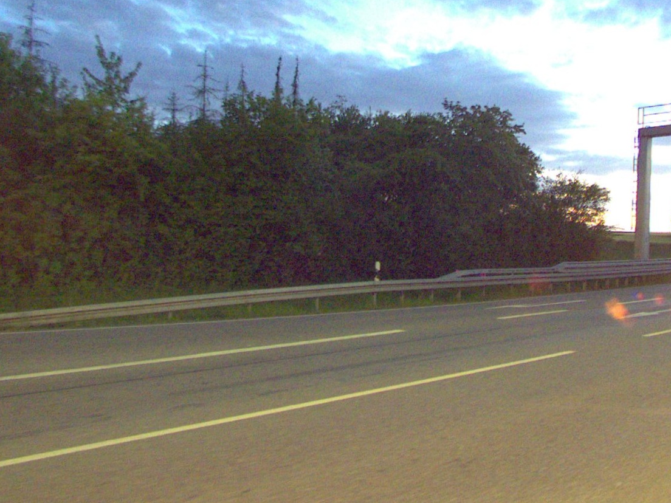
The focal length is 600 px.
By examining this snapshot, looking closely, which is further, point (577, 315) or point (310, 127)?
point (310, 127)

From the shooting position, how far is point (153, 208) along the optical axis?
21513mm

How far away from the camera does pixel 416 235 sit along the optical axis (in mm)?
23680

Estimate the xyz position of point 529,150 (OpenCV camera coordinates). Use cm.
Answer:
(964, -480, 2950)

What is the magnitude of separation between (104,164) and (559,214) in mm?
21519

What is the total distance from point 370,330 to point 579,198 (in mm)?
22672

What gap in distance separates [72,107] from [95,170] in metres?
2.01

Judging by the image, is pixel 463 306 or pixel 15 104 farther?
pixel 15 104

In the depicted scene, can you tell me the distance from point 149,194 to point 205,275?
2.89m

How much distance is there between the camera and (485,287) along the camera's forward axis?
78.1 feet

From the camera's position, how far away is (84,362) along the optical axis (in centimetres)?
846

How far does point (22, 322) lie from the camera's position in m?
12.4

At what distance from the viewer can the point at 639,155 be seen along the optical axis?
100 feet

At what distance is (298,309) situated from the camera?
50.7ft

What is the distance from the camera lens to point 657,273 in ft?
97.1

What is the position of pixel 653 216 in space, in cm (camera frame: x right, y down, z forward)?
(1639, -175, 3032)

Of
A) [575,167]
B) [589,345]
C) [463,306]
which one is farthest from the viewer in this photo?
[575,167]

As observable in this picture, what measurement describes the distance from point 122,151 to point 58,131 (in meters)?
1.71

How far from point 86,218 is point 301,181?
7.49 metres

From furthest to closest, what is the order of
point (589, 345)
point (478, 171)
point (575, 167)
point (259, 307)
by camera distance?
point (575, 167)
point (478, 171)
point (259, 307)
point (589, 345)

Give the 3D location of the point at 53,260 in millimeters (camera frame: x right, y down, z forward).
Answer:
(-7536, 224, 16606)

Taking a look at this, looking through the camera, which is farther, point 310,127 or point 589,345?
point 310,127

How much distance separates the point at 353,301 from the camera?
1980 centimetres
